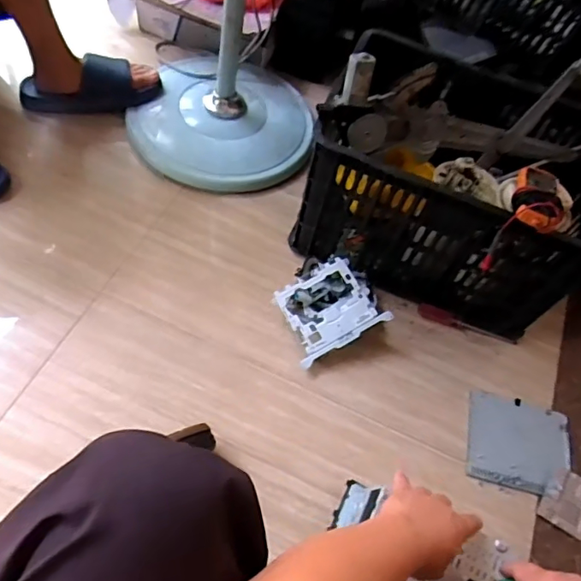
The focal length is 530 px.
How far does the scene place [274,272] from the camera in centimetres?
96.9

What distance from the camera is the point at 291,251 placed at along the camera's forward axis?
1.008m

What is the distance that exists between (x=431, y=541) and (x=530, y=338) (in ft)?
2.021

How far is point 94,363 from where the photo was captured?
2.862 feet

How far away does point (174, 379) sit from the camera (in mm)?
874

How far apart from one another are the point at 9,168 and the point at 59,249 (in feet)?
0.749

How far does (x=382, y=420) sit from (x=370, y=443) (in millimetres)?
48

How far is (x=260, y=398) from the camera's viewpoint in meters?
0.859

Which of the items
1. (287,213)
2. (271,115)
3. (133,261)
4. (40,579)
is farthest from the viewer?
(271,115)

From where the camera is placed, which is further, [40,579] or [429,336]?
[429,336]

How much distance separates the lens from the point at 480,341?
98.7 cm

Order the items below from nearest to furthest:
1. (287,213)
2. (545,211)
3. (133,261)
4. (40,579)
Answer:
(40,579) → (545,211) → (133,261) → (287,213)

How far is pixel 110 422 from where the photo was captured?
31.48 inches

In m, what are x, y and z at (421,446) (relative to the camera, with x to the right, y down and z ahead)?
(0.217, 0.258, 0.870)

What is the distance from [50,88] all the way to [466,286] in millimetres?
906

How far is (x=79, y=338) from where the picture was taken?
0.885m

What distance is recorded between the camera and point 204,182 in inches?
42.47

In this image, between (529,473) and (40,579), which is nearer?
(40,579)

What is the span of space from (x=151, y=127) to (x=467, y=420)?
0.847m

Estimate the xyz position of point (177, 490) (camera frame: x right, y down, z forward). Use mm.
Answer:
(-68, 120, 317)

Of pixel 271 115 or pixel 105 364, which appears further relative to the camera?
pixel 271 115

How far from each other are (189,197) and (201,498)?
816 mm

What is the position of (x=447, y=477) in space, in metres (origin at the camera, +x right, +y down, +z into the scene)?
(0.254, 0.303, 0.846)
